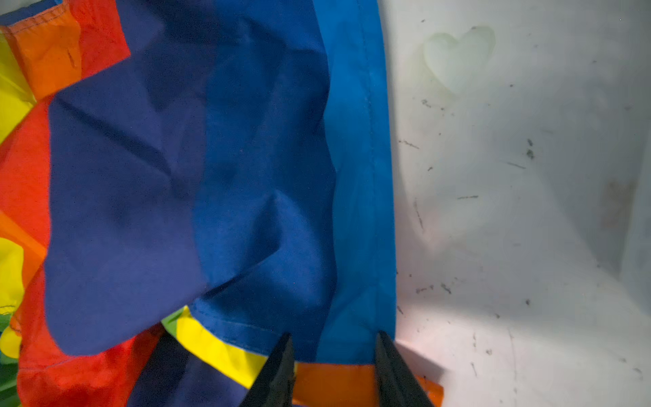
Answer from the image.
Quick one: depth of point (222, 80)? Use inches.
4.7 inches

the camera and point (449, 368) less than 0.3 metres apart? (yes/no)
Yes

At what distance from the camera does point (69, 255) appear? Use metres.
0.097 metres

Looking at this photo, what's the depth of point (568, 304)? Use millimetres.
104 millimetres

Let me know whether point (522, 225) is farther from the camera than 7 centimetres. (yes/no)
Yes

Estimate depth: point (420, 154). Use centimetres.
12.6 centimetres

